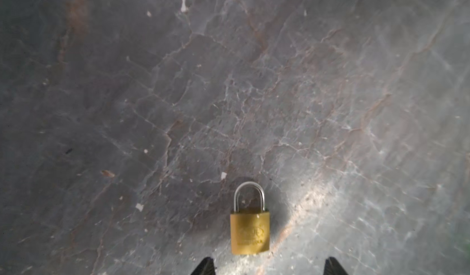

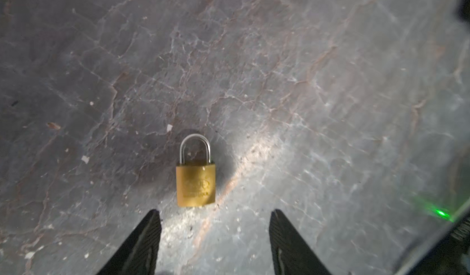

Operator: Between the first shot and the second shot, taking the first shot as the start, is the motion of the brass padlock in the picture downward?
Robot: no
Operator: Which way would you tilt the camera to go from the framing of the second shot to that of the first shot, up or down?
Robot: up
